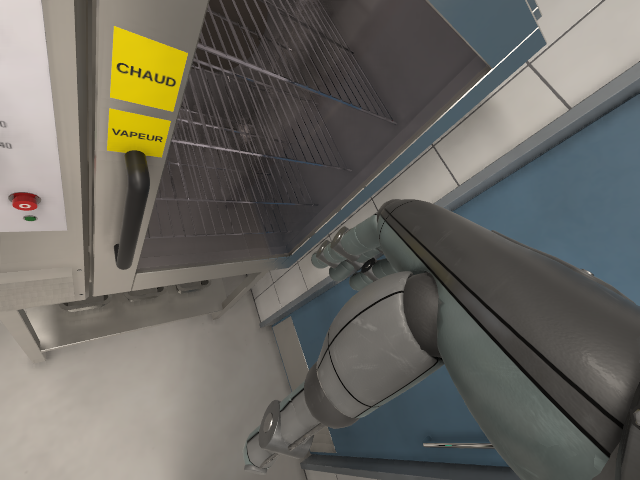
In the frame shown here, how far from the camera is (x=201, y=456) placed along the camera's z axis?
4.500ft

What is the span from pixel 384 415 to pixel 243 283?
34.70 inches

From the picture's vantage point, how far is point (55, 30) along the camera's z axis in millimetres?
246

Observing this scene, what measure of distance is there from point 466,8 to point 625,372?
49.5cm

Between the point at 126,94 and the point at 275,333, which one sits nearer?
the point at 126,94

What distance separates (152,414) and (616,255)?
1862 millimetres

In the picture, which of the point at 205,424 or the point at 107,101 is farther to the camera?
the point at 205,424

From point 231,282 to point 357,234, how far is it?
6.179ft

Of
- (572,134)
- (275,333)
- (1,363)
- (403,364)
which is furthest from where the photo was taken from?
(275,333)

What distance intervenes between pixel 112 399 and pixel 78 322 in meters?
0.404

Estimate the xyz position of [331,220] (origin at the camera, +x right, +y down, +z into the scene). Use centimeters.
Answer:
(3.6, -6.1, 86.4)

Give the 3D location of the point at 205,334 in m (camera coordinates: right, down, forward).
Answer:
(-0.687, 0.567, 1.657)

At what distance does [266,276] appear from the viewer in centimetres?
178.9

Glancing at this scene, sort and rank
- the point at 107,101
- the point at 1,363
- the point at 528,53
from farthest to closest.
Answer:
1. the point at 1,363
2. the point at 528,53
3. the point at 107,101

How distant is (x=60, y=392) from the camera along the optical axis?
3.972ft

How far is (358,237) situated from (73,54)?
32.9cm

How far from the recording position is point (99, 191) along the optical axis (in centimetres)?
42.6

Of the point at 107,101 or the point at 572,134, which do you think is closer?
the point at 107,101

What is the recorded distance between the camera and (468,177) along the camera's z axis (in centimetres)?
84.6

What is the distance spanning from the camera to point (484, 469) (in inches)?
35.98

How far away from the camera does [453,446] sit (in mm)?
941

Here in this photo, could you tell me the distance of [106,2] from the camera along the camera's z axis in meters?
0.242

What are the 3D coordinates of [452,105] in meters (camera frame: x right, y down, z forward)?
(0.270, -0.274, 0.564)
